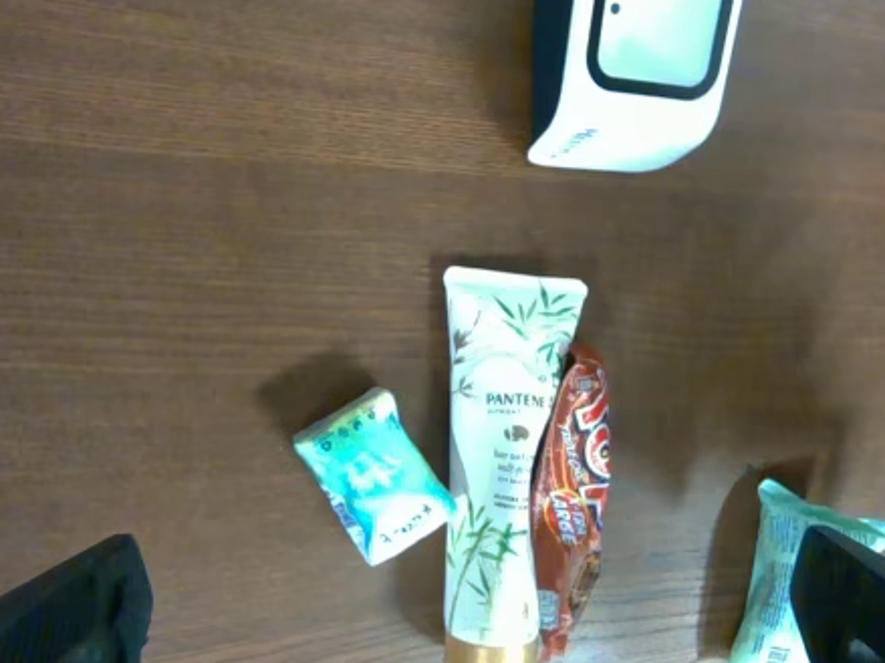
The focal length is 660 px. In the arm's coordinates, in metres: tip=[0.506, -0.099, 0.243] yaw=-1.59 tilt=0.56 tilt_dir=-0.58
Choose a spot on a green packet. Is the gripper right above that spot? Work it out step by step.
Green packet: at (390, 498)
Going straight down, the gripper lands at: (316, 404)
Offset right in the picture ~ 0.032 m
Offset up in the picture ~ -0.041 m
Picture right, in the arm's axes = (cos(yaw), sin(yaw)) = (cos(-1.59), sin(-1.59)) = (-0.019, -1.000)
Picture up, in the arm's axes = (-sin(yaw), cos(yaw)) = (1.000, -0.019)
Move = offset right * picture right + offset up * picture up = 0.032 * (-0.019, -1.000) + (-0.041) * (1.000, -0.019) = (-0.042, -0.031) m
Goal = tip + move = (0.506, -0.099) + (-0.042, -0.031) = (0.464, -0.130) m
Length of the move = sqrt((-0.042)**2 + (-0.031)**2) = 0.052 m
Lined up (within 0.02 m)? 0.052 >= 0.02, so no
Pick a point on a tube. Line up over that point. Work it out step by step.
Tube: at (511, 311)
Going straight down, the gripper lands at: (316, 404)
Offset right in the picture ~ 0.095 m
Offset up in the picture ~ 0.049 m
Picture right, in the arm's axes = (cos(yaw), sin(yaw)) = (cos(-1.59), sin(-1.59)) = (-0.019, -1.000)
Picture up, in the arm's axes = (-sin(yaw), cos(yaw)) = (1.000, -0.019)
Move = offset right * picture right + offset up * picture up = 0.095 * (-0.019, -1.000) + 0.049 * (1.000, -0.019) = (0.047, -0.096) m
Goal = tip + move = (0.506, -0.099) + (0.047, -0.096) = (0.553, -0.195) m
Length of the move = sqrt(0.047**2 + (-0.096)**2) = 0.107 m
Lined up before moving (within 0.02 m)? 0.107 >= 0.02, so no
